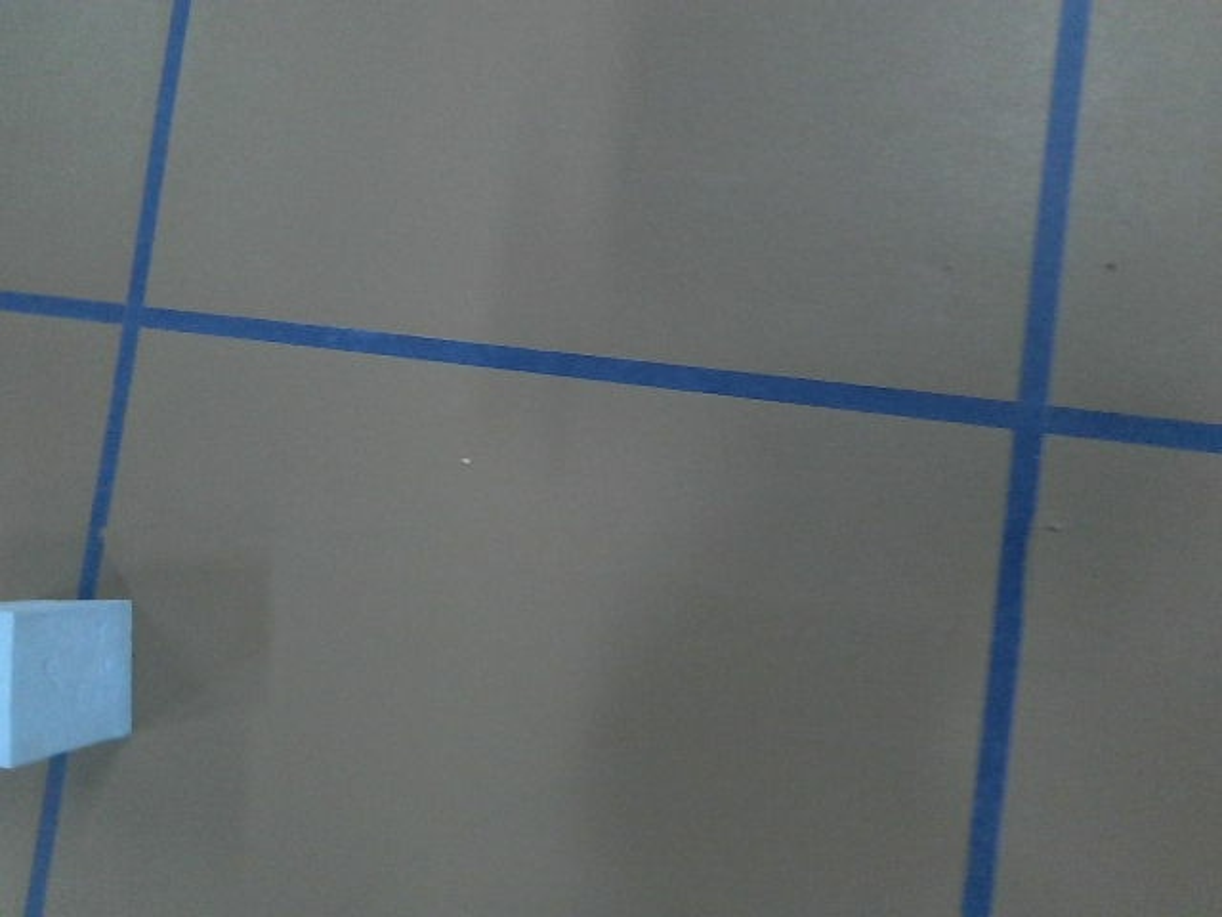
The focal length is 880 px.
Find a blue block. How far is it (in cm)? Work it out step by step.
Pixel: (65, 650)
Opposite edges: (65, 600), (65, 749)
Size in pixels = 749 - 600 = 149 px
True size: about 6.2 cm
Depth = focal length * true size / size in pixels = 880 * 6.2 / 149 = 36.6 cm
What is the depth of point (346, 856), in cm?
36.5
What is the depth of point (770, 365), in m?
0.339
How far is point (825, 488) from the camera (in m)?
0.331
